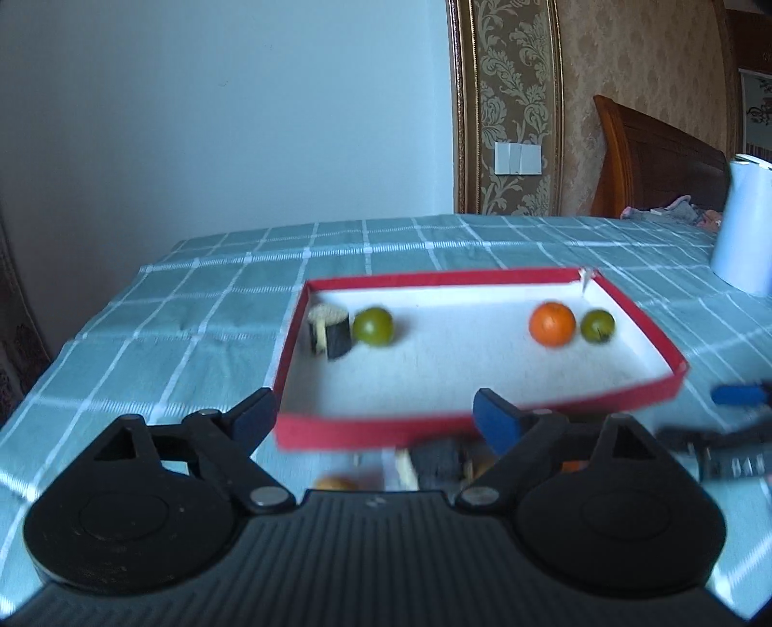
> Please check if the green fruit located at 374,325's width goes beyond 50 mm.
No.
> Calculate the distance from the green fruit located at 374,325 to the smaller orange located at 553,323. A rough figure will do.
150 mm.
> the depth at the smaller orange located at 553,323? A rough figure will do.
275 mm.
